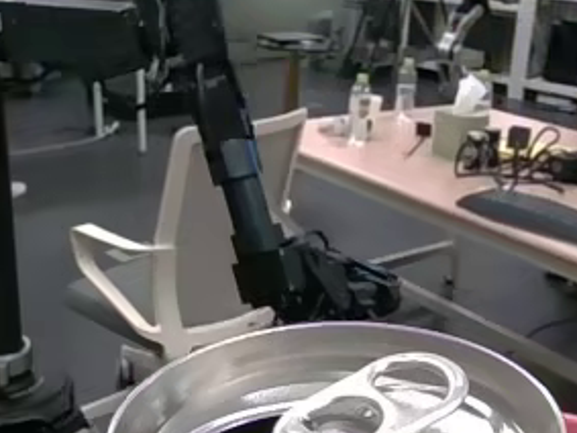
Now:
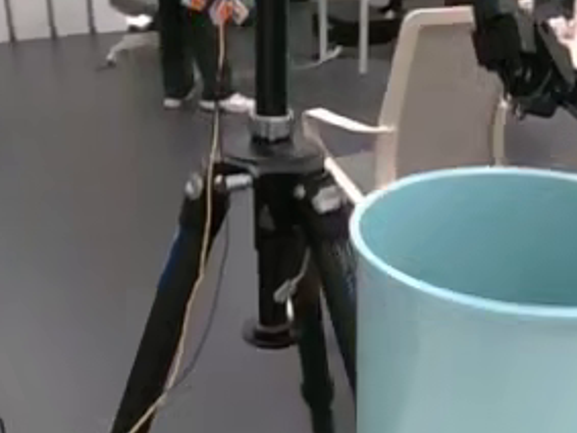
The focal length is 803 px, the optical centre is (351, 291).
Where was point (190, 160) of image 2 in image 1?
out of view
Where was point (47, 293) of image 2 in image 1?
out of view
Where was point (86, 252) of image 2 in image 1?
out of view
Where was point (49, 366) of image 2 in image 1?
out of view
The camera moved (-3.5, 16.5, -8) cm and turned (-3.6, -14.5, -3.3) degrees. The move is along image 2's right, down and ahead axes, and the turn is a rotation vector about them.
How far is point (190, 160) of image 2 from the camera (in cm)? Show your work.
In image 1: out of view, so can't triangulate
Estimated depth ≈ 368.2 cm
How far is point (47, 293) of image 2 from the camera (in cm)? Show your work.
In image 1: out of view, so can't triangulate
Estimated depth ≈ 255.2 cm
